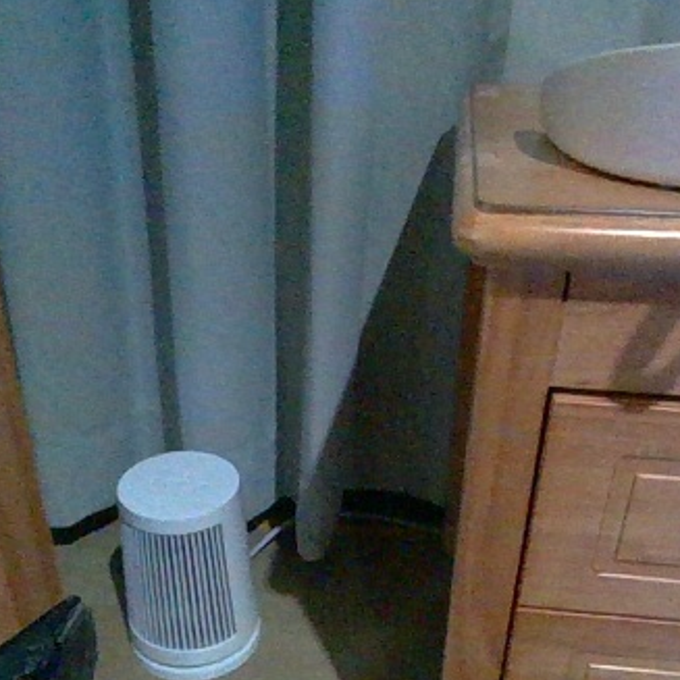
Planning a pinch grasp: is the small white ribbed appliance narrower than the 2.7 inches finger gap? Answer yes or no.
no
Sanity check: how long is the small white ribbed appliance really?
8.7 inches
